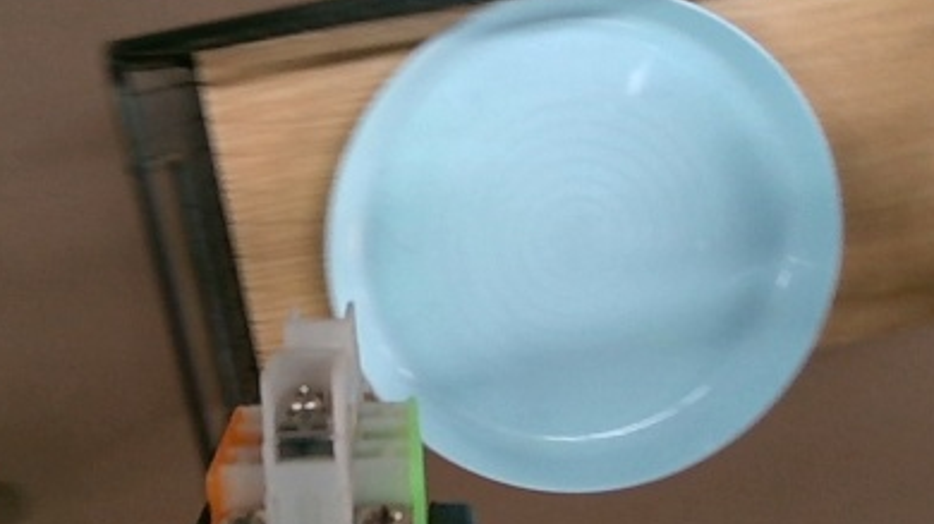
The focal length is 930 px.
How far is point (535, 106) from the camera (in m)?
0.338
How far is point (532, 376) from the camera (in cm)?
35.2
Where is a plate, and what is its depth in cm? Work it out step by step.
Position in the image: (585, 216)
Opposite edges: (407, 59), (761, 412)
Size in the image = sqrt((761 - 407)^2 + (412 - 59)^2) = 500 px
Actual size ≈ 18.4 cm
Depth = focal length * actual size / size in the image = 930 * 18.4 / 500 = 34.2 cm
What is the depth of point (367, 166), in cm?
33.1
